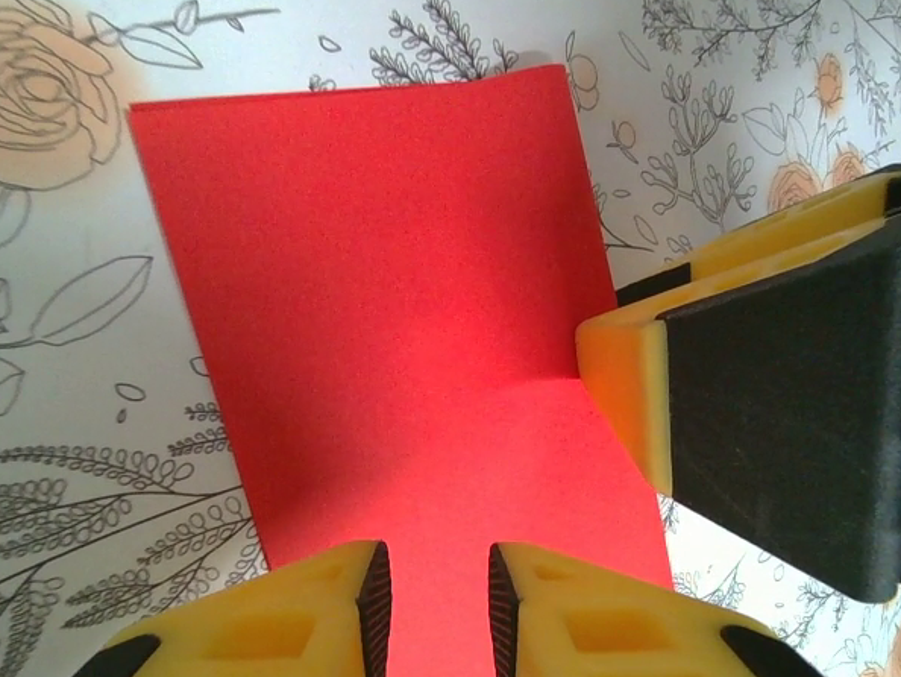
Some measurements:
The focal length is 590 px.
The straight-line distance between the gripper tips and the paper near (379, 290) is 54 mm.
